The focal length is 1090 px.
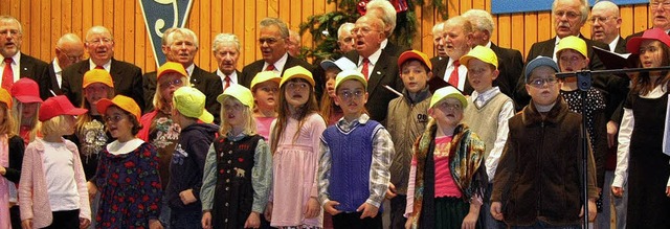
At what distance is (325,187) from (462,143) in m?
0.89

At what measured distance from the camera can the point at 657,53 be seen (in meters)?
6.12

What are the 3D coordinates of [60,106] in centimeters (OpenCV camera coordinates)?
(-177, -5, 702)

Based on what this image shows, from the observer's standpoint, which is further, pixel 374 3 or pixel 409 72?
pixel 374 3

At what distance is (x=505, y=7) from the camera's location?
9047 millimetres

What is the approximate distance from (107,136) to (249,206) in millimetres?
1546

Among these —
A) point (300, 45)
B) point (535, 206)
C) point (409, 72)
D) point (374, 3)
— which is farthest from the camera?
point (300, 45)

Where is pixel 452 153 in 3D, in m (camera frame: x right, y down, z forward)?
(0.63, 0.21, 5.84)

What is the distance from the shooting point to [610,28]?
725 cm

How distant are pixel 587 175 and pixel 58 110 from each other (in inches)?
134

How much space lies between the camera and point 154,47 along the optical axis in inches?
445

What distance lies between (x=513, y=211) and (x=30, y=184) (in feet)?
10.2

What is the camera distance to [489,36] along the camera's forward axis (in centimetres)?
746

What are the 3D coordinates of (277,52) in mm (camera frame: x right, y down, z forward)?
(-426, -462, 8148)

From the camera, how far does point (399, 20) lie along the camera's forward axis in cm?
951

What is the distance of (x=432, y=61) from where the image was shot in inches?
301

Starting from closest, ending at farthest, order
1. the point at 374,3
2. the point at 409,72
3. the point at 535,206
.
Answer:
the point at 535,206
the point at 409,72
the point at 374,3

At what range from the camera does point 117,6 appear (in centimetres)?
1170

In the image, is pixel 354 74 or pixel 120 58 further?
pixel 120 58

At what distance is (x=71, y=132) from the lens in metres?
7.35

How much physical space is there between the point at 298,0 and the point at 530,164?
513 cm

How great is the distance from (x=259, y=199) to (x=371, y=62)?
1.51m

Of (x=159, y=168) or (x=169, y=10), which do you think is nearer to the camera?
(x=159, y=168)
